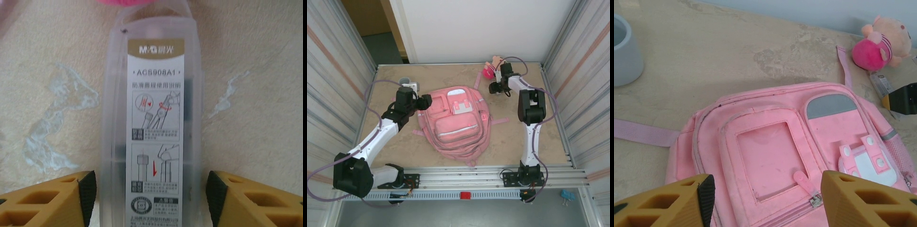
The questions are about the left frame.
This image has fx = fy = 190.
How far off is the spot at pixel (252, 186) from whoever took this picture? Measure in cm.
Answer:
7.4
How far off is the counter at (251, 71) from whoever took this picture? Measure in cm.
Answer:
9.0
How far off is the translucent labelled case at (156, 94) from whoever took this picture? Measure in cm.
Answer:
8.2
